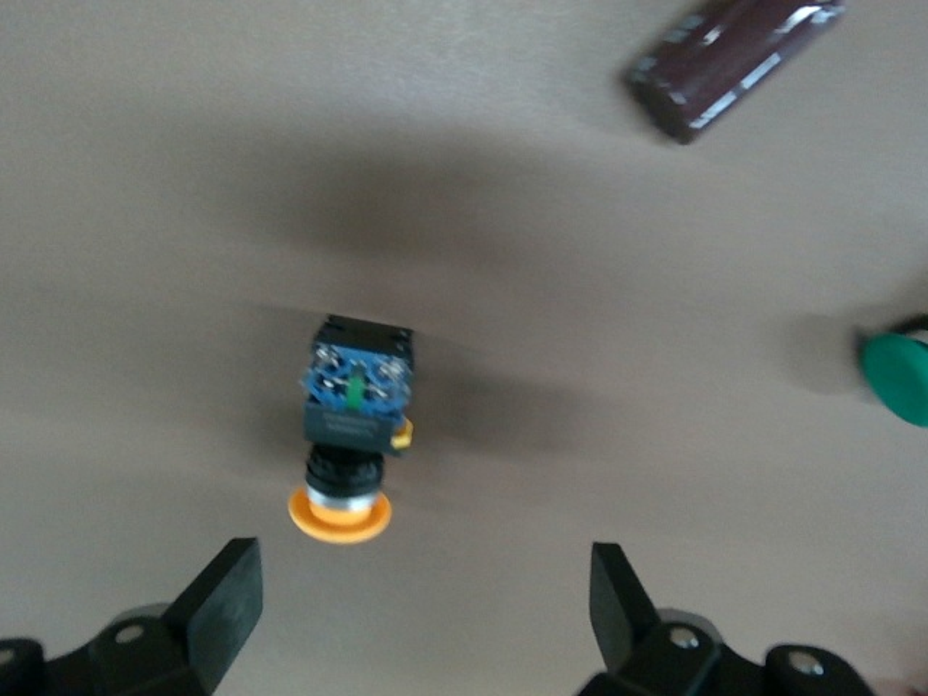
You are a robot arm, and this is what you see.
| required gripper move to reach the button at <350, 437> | 1.2in to the left / 1.0in up / 1.5in forward |
